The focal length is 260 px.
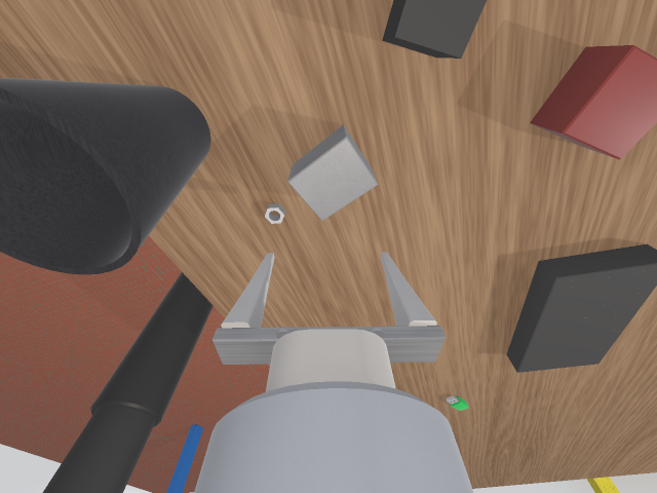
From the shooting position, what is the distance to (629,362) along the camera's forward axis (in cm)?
32.0

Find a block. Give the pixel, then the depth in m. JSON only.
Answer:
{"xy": [332, 175], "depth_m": 0.146}

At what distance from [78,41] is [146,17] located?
4.0 cm

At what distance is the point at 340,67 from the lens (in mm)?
142

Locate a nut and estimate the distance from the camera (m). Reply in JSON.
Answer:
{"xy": [273, 218], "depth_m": 0.193}

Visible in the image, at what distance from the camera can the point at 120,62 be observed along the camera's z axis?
0.140 meters

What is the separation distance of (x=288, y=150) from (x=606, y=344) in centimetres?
35.4

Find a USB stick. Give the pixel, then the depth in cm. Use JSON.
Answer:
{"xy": [457, 403], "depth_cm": 36.6}

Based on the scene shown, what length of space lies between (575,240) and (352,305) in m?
0.193

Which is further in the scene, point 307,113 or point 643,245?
point 643,245

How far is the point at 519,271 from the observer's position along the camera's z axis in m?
0.231

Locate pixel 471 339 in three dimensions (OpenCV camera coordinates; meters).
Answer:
(0.160, 0.104, 0.291)

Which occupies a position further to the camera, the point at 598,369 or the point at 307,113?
the point at 598,369

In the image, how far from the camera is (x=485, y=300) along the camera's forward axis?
0.830 feet

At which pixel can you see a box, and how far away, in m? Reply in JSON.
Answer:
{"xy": [581, 307], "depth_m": 0.226}

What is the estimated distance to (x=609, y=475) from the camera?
0.613m

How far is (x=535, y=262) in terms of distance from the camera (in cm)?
22.5

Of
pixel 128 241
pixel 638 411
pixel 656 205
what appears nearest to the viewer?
pixel 128 241

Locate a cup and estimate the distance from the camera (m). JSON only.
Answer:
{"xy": [71, 188], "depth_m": 0.120}

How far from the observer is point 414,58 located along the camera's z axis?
0.458 feet

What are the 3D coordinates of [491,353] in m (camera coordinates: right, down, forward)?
(0.193, 0.127, 0.308)

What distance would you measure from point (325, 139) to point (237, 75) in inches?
2.32
